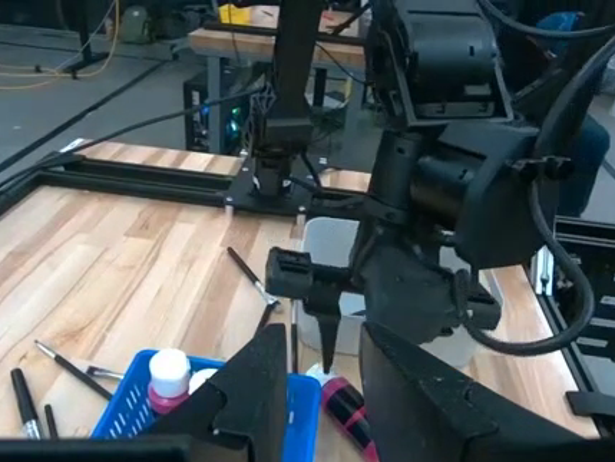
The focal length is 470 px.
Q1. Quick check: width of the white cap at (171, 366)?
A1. roughly 2.6 cm

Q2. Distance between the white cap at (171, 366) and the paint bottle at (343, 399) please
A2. roughly 15.4 cm

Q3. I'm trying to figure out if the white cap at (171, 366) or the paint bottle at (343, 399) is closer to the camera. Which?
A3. the white cap

